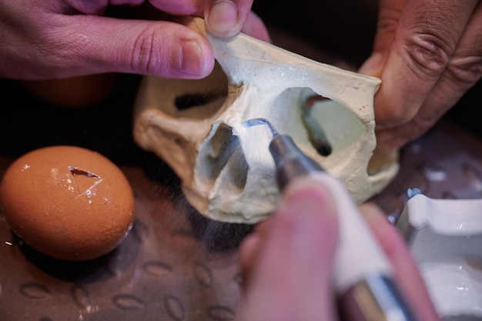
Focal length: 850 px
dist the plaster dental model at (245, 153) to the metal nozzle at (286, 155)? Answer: Around 95 mm.
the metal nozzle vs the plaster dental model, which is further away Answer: The plaster dental model.
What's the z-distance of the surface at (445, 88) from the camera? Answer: Around 402 mm.
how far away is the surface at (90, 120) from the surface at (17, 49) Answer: Around 67 mm.
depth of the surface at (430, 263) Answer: Around 389 mm.
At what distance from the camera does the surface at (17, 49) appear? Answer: Around 384 mm.
